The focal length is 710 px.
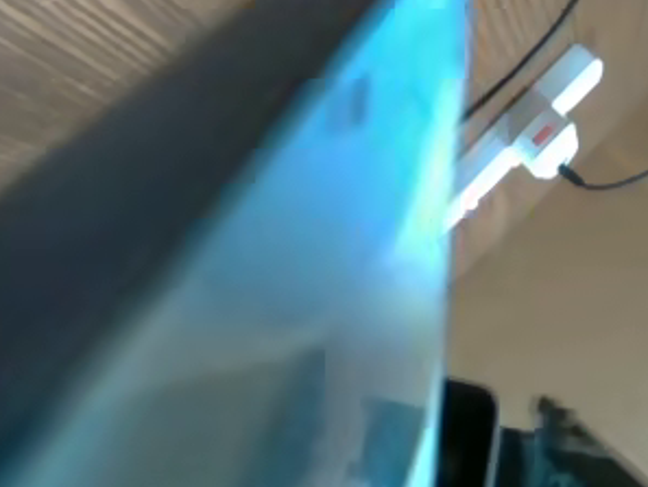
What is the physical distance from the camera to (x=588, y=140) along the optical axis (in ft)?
2.897

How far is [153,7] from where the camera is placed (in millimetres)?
247

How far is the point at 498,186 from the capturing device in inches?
29.96

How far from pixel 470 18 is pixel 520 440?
28.6cm

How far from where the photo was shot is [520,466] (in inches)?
7.09

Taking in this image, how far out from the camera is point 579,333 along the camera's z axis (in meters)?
0.921

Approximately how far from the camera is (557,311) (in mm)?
936

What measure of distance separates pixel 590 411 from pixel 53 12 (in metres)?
0.853

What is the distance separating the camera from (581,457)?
3.02 inches

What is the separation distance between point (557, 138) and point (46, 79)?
0.411 m

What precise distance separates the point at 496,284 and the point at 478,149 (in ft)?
1.404

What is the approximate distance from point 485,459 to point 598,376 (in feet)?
2.626

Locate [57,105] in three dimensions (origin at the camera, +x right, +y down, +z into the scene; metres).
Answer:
(-0.092, -0.049, 0.256)

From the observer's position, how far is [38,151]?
0.267 meters

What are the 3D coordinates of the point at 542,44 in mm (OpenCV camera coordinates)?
(164, -149, 511)

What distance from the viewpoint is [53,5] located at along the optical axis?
221mm

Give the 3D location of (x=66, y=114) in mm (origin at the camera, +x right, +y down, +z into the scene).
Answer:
(-91, -46, 261)

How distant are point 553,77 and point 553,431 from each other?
52.7cm
